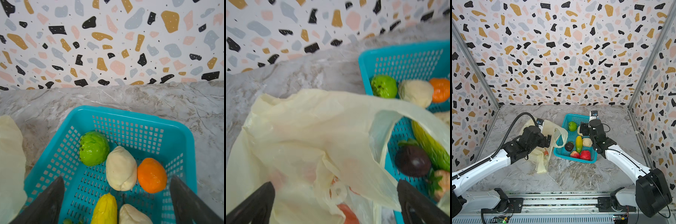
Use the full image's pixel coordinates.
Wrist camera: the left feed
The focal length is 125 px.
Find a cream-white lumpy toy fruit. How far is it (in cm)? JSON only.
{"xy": [120, 168], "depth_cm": 23.8}
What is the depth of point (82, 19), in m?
0.37
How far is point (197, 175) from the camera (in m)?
0.27
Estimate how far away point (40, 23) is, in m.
0.39
